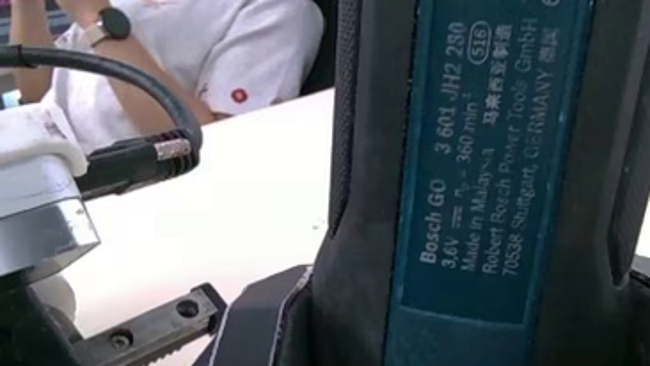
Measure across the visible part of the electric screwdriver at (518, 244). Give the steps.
Physical size ≈ 3.2 cm
Edge pixels: (331, 228), (632, 254)
Size in the image = √((632 − 331)² + (254 − 228)²) = 302 px
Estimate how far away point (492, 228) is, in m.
0.07
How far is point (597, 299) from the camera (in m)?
0.07
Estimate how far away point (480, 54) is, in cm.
6.4
